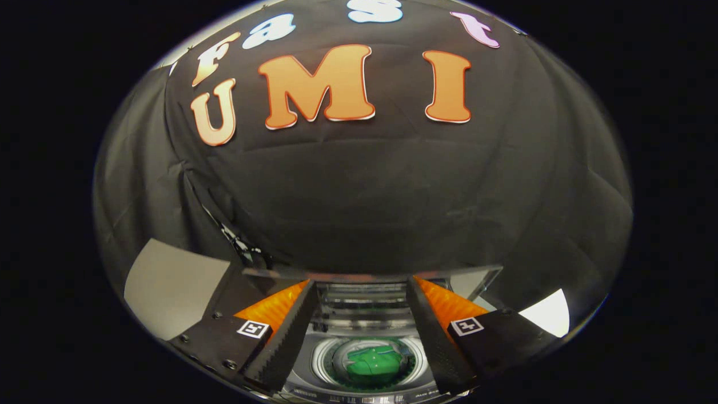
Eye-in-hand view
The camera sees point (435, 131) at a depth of 53.9 centimetres.
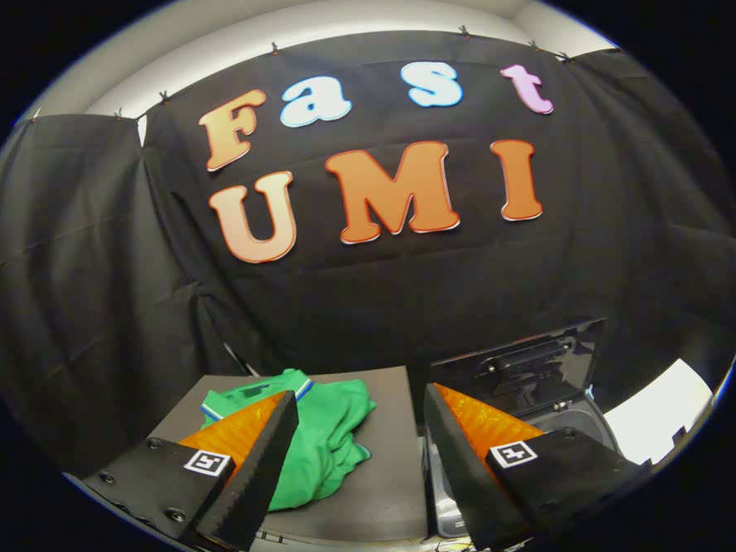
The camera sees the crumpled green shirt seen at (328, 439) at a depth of 24.1 centimetres.
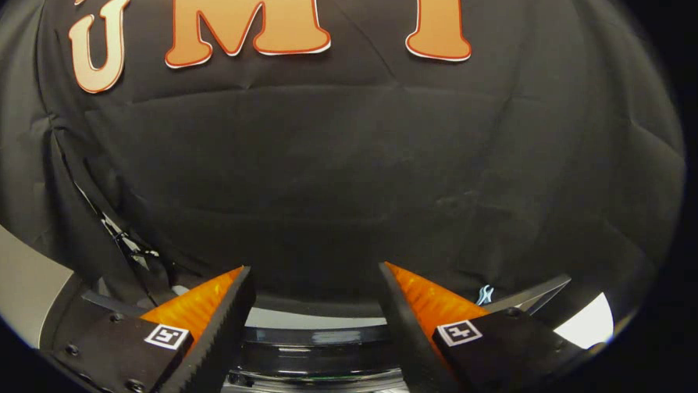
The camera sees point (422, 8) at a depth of 39.0 centimetres.
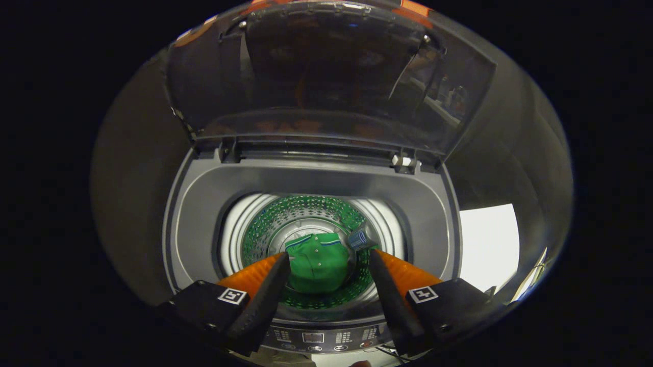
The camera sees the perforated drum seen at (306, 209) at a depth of 24.0 centimetres.
